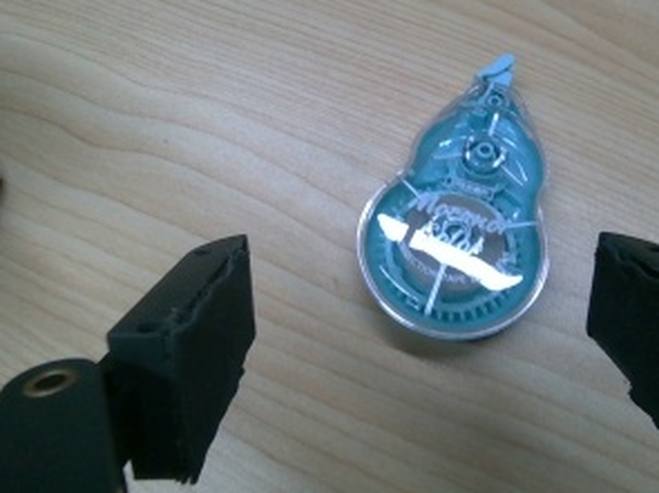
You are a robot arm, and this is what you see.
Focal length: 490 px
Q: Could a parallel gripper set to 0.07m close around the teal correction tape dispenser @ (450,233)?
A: Yes.
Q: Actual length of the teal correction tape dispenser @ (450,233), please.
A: Maybe 0.070m.
